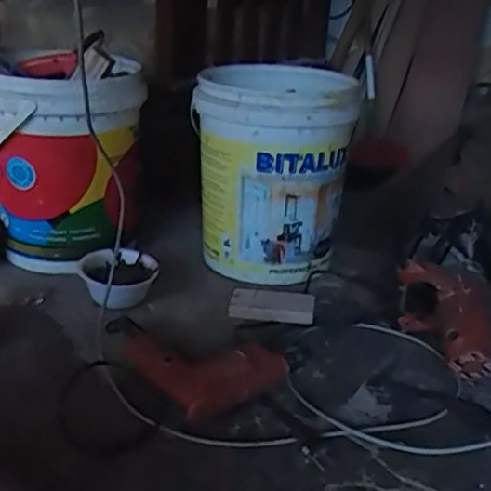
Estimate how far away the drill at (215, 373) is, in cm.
91.6
